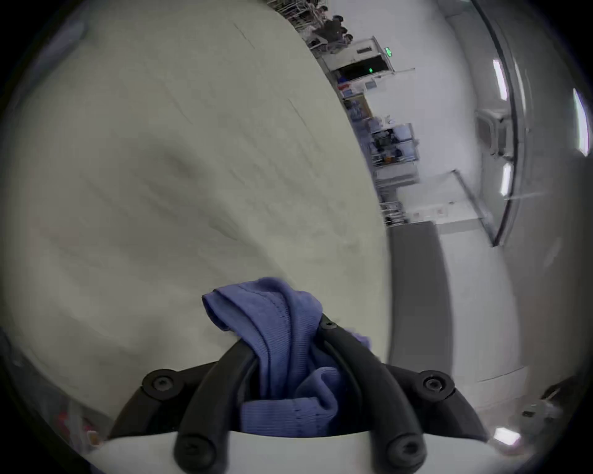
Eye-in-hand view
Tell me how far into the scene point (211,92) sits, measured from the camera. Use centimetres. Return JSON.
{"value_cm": 17.7}
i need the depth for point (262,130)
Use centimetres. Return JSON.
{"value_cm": 26.8}
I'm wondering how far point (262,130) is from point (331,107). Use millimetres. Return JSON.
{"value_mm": 697}
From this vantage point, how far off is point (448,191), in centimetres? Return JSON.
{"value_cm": 579.7}
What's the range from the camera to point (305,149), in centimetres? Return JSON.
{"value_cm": 39.1}
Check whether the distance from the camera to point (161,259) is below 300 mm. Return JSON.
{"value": true}
